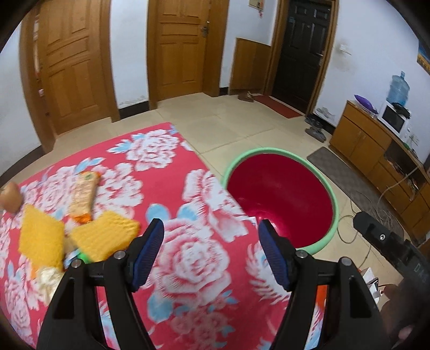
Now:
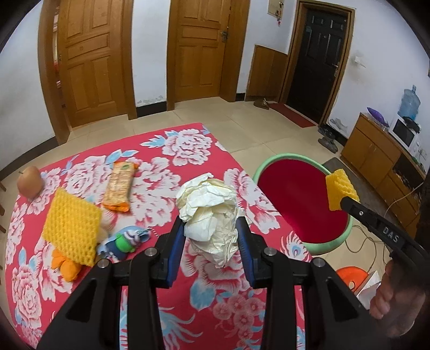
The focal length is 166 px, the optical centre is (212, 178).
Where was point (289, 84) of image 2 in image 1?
[273, 75]
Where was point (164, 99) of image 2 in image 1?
[146, 98]
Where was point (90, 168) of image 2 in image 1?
[61, 179]
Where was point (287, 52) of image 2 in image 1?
[270, 44]
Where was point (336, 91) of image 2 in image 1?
[321, 80]
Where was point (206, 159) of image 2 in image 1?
[170, 161]
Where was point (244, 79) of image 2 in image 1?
[227, 72]
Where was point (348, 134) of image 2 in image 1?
[336, 122]
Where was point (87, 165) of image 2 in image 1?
[59, 177]
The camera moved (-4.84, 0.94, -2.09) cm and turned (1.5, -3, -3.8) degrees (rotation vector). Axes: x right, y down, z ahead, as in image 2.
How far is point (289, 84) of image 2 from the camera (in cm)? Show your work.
Same point in image 1: (273, 75)
Lens distortion: too large to triangulate
Depth ~ 222.2 cm
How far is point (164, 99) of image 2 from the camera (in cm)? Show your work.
Same point in image 1: (146, 98)
Lens distortion: too large to triangulate
Depth ~ 164.5 cm
